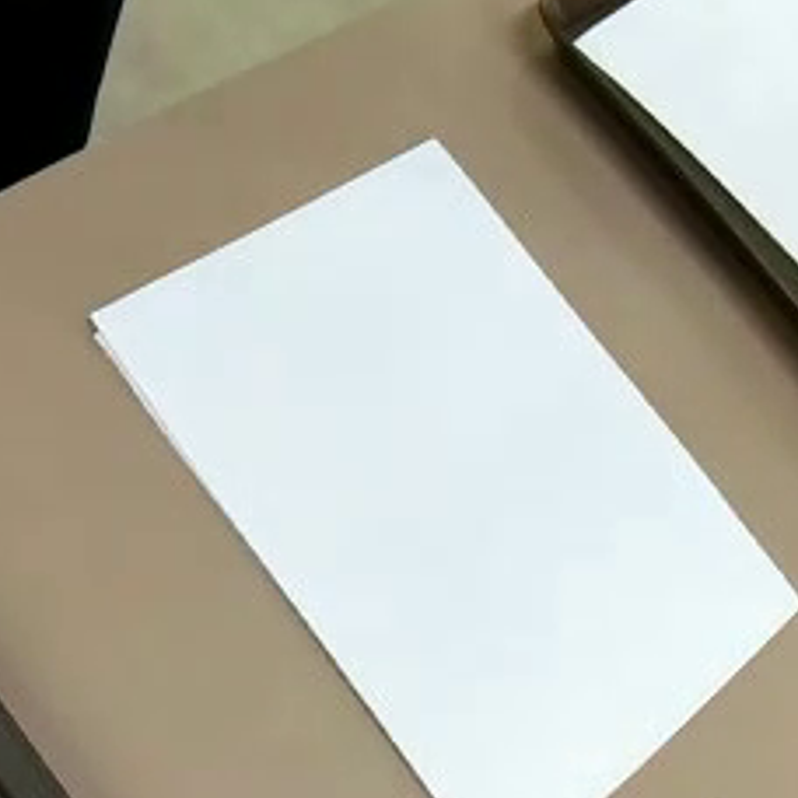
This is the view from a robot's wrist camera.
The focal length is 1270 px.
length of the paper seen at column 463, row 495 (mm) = 302
